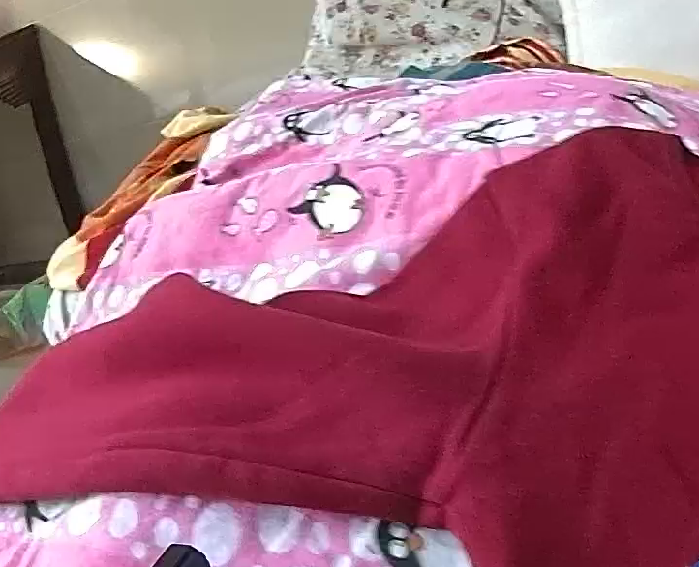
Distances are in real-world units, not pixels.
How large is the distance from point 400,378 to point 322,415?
1.28 inches

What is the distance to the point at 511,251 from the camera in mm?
273

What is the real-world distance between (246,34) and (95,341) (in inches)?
46.97

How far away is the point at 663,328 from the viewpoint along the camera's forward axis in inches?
9.24

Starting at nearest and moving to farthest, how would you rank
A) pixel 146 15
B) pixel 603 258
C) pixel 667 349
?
1. pixel 667 349
2. pixel 603 258
3. pixel 146 15

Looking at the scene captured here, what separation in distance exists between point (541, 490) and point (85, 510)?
0.584 ft

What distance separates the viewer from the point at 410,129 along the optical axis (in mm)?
418

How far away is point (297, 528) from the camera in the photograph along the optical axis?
0.661 ft

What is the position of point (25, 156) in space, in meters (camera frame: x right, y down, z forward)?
(-1.009, -0.432, 1.640)

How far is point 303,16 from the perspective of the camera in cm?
124.6

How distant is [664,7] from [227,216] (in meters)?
0.70

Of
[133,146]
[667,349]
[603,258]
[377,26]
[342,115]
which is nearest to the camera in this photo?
[667,349]

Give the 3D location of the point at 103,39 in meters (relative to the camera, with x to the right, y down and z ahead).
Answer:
(-0.672, -0.673, 1.418)

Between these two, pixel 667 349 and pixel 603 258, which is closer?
pixel 667 349

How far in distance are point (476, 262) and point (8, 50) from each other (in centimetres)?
164.3

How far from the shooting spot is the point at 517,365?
226 mm

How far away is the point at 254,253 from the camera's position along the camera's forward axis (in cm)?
36.8

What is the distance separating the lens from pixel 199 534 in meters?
0.20

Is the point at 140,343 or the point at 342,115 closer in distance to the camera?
the point at 140,343

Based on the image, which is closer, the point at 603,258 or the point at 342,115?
the point at 603,258

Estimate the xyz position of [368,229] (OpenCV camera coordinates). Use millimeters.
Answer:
(10, -30, 333)

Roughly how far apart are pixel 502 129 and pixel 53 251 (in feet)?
5.90

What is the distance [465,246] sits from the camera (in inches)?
11.44
